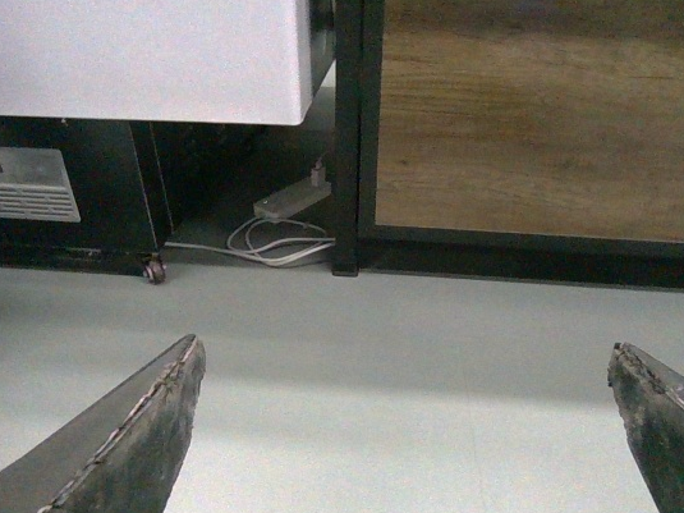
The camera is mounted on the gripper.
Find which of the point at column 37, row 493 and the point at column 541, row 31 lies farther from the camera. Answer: the point at column 541, row 31
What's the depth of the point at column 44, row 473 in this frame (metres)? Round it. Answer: 0.07 m
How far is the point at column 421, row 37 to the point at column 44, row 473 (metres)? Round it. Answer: 0.79 m
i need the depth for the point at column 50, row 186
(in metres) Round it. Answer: 0.93 m
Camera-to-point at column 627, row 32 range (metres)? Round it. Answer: 0.71 m
